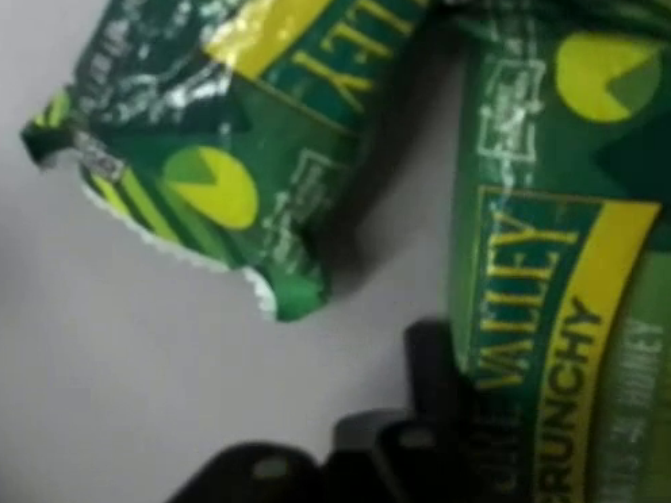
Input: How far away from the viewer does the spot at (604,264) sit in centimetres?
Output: It's 13.3 cm away.
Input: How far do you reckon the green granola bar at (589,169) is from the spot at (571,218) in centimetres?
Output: The distance is about 0.7 cm.
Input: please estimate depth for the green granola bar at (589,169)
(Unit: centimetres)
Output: Close to 13.0 cm.
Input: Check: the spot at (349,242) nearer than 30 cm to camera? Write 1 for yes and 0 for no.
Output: 1
